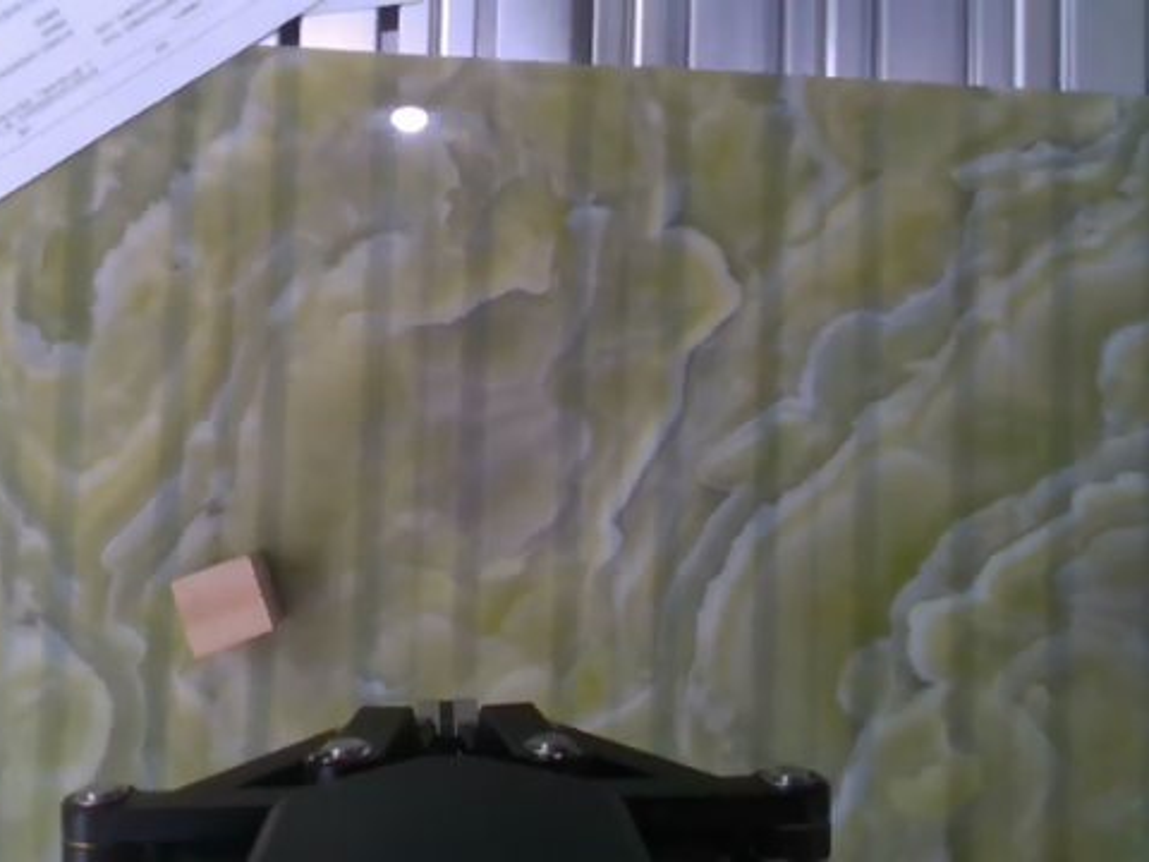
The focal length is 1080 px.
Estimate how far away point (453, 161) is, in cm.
44.0
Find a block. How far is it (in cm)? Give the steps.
Pixel: (226, 597)
Opposite edges: (182, 619), (271, 590)
Size in pixels = sqrt((271 - 182)**2 + (619 - 590)**2) = 94 px
Real size ~ 3.4 cm
Distance from the camera = focal length * real size / size in pixels = 1080 * 3.4 / 94 = 39.1 cm
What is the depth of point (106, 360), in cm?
43.1
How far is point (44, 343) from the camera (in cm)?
43.0
